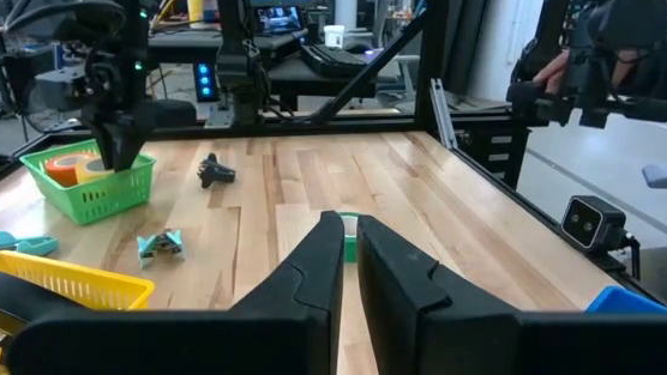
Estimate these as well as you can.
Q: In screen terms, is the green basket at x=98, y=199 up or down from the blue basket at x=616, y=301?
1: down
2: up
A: 2
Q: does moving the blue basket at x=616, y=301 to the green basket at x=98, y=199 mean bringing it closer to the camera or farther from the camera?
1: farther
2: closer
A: 1
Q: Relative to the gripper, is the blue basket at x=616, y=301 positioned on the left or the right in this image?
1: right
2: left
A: 1
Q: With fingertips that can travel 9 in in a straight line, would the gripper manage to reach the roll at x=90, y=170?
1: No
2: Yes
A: 1
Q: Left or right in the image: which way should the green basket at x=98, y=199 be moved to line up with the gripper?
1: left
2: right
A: 2
